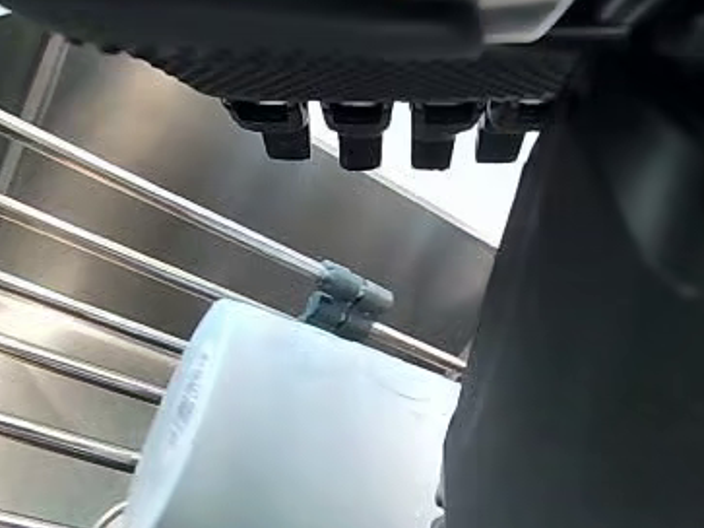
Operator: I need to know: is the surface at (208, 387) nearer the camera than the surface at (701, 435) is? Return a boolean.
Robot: false
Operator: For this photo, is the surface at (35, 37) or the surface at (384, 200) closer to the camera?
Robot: the surface at (35, 37)
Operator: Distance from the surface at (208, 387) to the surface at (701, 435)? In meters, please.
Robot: about 0.116 m
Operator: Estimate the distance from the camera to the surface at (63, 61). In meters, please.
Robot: about 0.328 m
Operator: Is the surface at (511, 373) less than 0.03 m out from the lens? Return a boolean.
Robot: false
